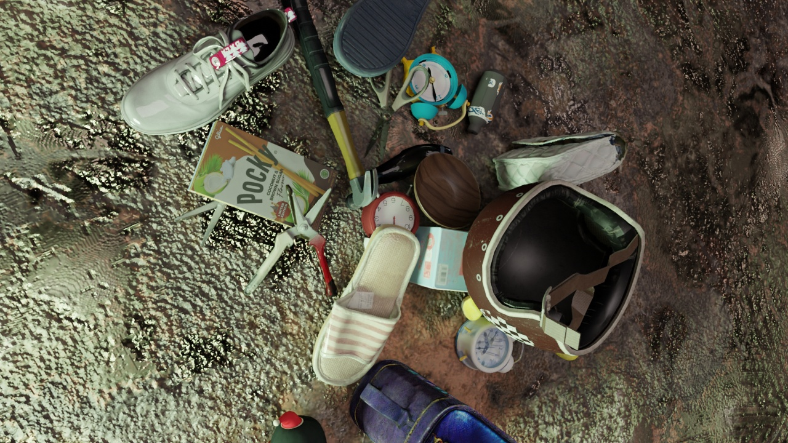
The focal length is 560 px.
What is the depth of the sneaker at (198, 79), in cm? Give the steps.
Edges: (130, 126), (290, 25)
True span across the view ≈ 24.9 cm
Span in the image = √((290 − 130)² + (126 − 25)²) = 189 px
Distance = focal length × true span ÷ span in the image = 560 × 24.9 ÷ 189 = 73.8 cm
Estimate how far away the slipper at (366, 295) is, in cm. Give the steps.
Edges: (408, 230), (328, 384)
True span across the view ≈ 25.9 cm
Span in the image = √((408 − 328)² + (384 − 230)²) = 174 px
Distance = focal length × true span ÷ span in the image = 560 × 25.9 ÷ 174 = 83.4 cm
